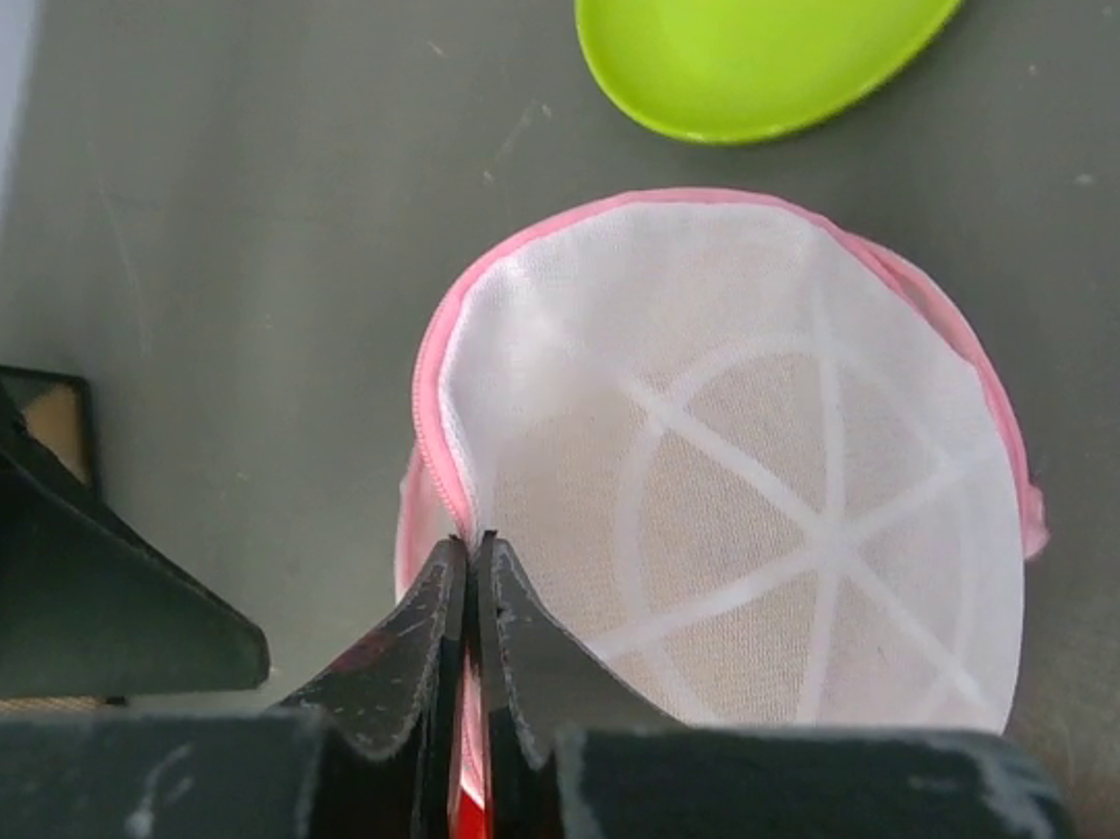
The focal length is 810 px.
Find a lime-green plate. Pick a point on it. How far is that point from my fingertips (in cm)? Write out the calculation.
Where the fingertips would meet: pixel (476, 556), depth ≈ 14.9 cm
Lime-green plate: pixel (715, 40), depth ≈ 30.6 cm
Ahead = object depth − fingertip depth = 30.6 − 14.9 = 15.7 cm
Right of the fingertips ≈ 8.7 cm
Down from the fingertips ≈ -17.4 cm
Total distance = √(ahead² + right² + down²) = √(15.7² + 8.7² + (-17.4)²) = 25.0 cm
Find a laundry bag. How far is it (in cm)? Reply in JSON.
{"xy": [733, 434], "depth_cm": 16.7}
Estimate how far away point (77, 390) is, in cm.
54.0
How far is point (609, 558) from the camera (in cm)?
15.8
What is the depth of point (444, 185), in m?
0.383
